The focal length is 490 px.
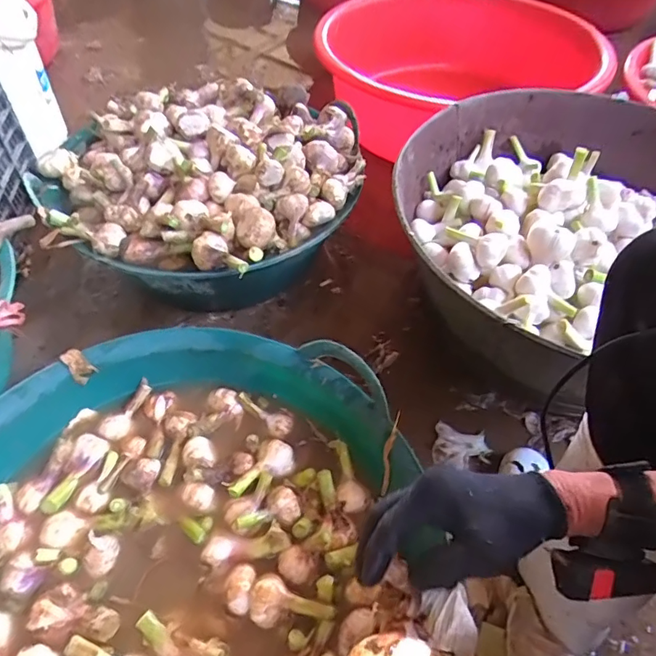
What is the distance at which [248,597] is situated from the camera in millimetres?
488

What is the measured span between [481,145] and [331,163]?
29.0cm

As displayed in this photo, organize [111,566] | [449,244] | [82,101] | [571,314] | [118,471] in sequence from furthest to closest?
[82,101], [449,244], [571,314], [118,471], [111,566]

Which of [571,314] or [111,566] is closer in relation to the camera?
[111,566]

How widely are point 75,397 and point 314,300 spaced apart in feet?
1.444

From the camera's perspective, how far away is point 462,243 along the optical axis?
706 millimetres

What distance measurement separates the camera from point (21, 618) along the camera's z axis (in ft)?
1.600

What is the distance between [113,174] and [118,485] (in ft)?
1.534

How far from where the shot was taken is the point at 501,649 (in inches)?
20.67

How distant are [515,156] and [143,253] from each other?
2.220 feet

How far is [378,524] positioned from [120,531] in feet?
1.088

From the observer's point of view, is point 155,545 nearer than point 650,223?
Yes

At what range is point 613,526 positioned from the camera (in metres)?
0.316

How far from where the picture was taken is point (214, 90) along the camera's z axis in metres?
0.933

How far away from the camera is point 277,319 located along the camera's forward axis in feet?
2.898

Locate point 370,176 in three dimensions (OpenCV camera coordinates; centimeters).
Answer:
(9.6, -33.9, 109.7)

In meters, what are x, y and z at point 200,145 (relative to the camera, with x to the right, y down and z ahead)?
(-0.207, -0.296, 0.797)

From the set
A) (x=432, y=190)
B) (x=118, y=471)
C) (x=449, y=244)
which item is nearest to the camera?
(x=118, y=471)

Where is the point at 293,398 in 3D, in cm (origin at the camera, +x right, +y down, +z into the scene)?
(-4.5, 9.3, 64.4)

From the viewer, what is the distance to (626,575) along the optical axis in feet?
1.084

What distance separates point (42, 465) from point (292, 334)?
0.441m

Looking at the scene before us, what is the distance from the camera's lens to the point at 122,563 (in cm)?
51.7

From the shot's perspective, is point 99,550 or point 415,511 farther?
point 99,550
